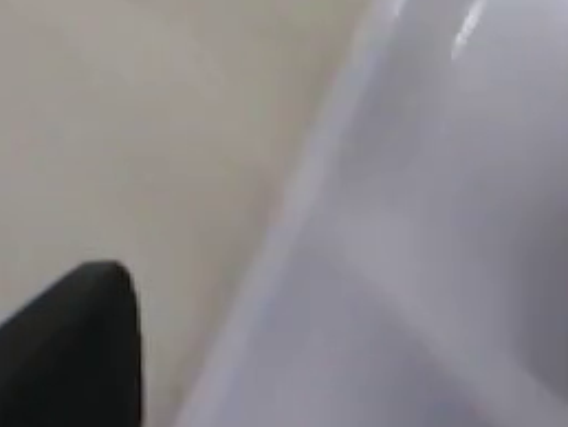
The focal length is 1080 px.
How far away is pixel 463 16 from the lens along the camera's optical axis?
20.5 centimetres

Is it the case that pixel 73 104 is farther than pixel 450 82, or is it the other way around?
pixel 73 104

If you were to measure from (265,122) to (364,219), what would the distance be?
2.9 centimetres

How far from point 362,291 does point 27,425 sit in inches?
5.02

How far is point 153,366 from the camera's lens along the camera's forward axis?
23.6cm

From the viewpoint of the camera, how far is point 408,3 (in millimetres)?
206

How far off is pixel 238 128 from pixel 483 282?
5.9 centimetres

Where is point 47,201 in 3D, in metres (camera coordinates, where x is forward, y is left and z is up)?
(0.241, 0.051, 0.003)

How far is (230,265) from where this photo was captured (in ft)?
0.749

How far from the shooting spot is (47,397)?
9.9 cm

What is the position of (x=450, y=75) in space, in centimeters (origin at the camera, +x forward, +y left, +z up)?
(20.7, -3.2, 2.6)

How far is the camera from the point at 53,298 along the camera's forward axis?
0.361 ft

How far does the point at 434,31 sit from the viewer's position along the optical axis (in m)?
0.206

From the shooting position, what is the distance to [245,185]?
8.89 inches

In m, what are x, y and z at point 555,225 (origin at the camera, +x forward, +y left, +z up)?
(0.204, -0.051, -0.002)

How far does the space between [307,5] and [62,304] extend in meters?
0.124

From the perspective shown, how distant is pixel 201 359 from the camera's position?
23.2 cm

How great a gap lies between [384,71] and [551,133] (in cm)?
3.4

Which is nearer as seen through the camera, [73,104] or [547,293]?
[547,293]

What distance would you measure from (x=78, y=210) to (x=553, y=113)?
4.07 inches
